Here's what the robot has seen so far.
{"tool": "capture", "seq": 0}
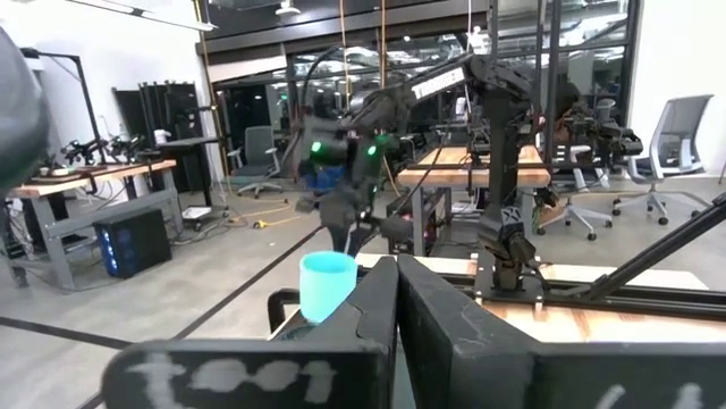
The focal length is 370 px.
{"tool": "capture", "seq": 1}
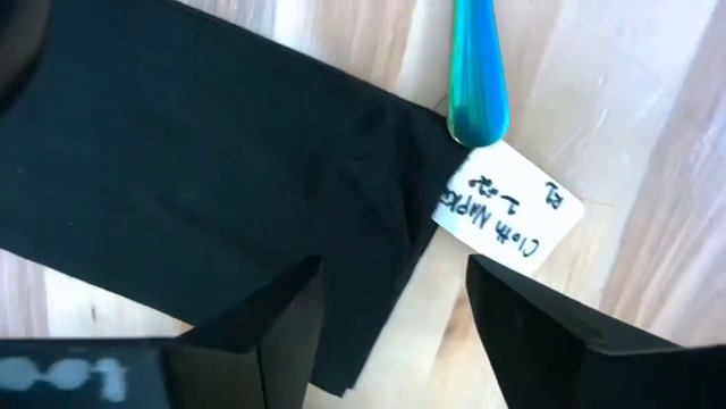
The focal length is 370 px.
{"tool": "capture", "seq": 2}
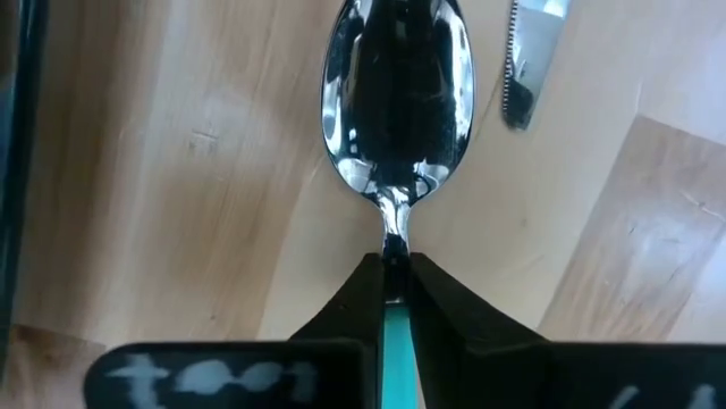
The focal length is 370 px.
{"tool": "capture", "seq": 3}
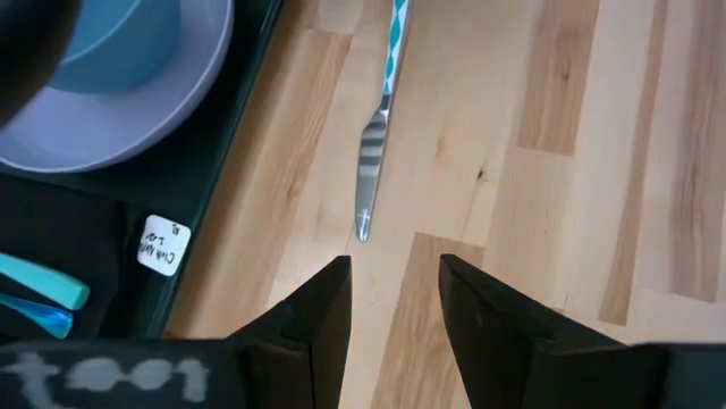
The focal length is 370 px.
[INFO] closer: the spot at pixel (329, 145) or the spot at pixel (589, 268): spot at pixel (589, 268)
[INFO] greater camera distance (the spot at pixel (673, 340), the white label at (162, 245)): white label at (162, 245)
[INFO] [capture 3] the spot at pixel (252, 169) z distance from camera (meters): 0.29
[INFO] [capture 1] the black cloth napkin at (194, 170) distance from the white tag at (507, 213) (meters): 0.12
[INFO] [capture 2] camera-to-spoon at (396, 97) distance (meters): 0.10
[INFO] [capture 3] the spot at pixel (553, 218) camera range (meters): 0.24
